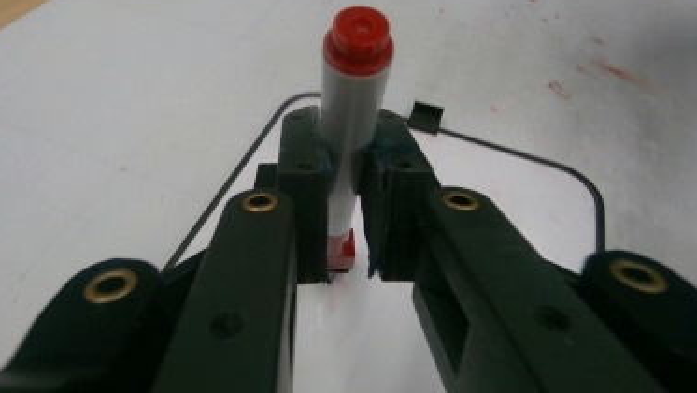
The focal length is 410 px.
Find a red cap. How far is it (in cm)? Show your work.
Pixel: (357, 42)
Edge pixels: (358, 6), (358, 75)
Span in pixels = 75 - 6 = 69 px
Real span ≈ 1.1 cm
Distance from the camera = focal length × real span / span in pixels = 410 × 1.1 / 69 = 6.5 cm
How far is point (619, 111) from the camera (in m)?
0.226
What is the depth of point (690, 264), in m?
0.168
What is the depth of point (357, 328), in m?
0.146
